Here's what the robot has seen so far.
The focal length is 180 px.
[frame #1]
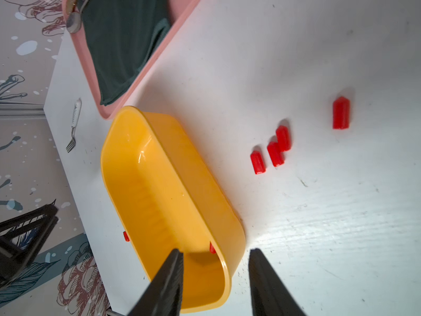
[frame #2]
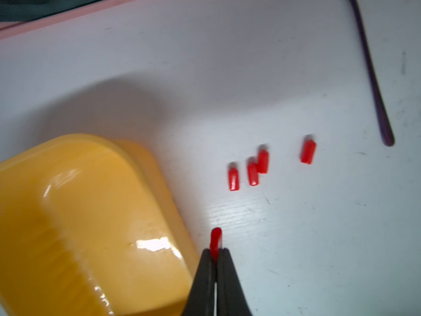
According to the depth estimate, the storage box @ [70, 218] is 21 centimetres from the camera.
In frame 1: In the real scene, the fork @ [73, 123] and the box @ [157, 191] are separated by 37 centimetres, point to point.
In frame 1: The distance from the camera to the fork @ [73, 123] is 49 centimetres.
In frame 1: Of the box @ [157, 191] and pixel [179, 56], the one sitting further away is the box @ [157, 191].
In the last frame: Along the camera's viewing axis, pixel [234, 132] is 19 centimetres out.
